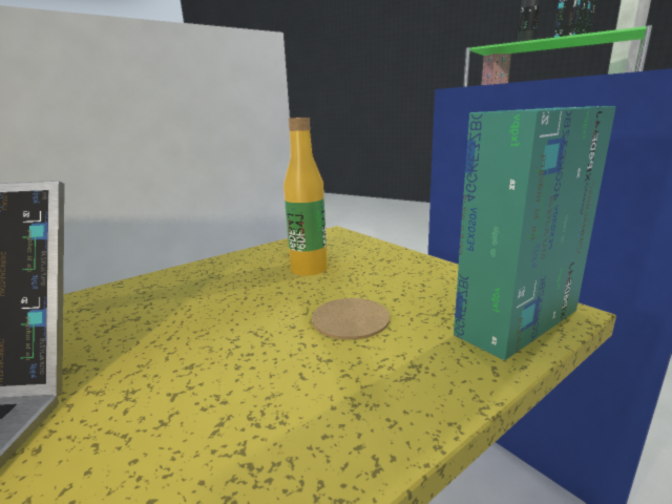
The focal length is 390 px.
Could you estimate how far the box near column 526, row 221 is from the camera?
The depth is 0.33 m.

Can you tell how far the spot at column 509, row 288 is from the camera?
The spot at column 509, row 288 sits about 0.36 m away.

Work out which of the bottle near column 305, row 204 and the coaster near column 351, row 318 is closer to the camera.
Closer: the coaster

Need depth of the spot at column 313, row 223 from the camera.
The depth is 0.57 m.

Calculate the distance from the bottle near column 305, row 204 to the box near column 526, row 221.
About 0.31 m apart.

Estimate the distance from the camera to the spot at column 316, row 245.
It's about 0.59 m away.

